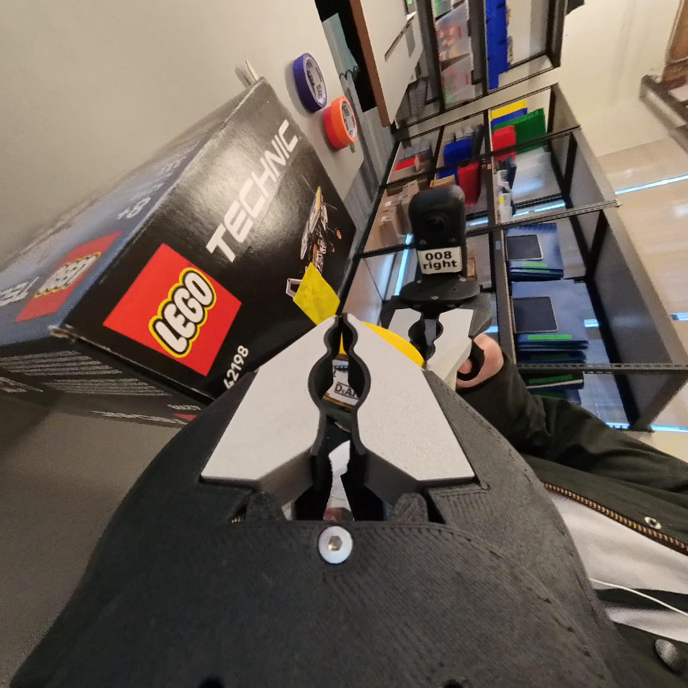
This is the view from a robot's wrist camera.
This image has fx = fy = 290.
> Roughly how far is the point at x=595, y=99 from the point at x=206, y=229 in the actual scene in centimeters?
About 546.6 cm
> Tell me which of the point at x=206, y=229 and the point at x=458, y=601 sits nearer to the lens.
The point at x=458, y=601
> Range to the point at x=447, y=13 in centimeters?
About 289.8 cm
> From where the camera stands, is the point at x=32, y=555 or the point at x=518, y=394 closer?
The point at x=32, y=555
